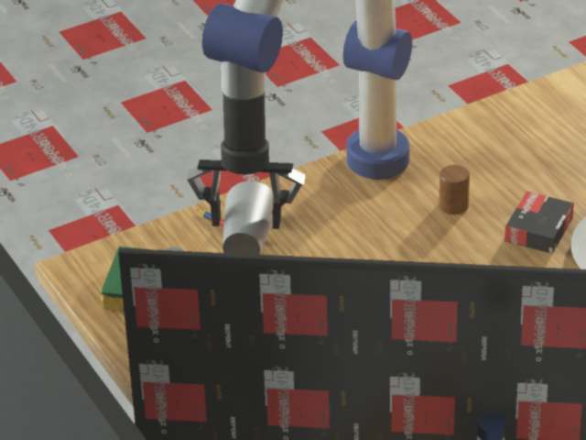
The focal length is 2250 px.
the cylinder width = 0.04 m.
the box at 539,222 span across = 0.08 m.
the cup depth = 2.82 m.
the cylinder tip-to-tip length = 0.07 m.
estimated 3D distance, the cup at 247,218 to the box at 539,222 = 0.48 m.
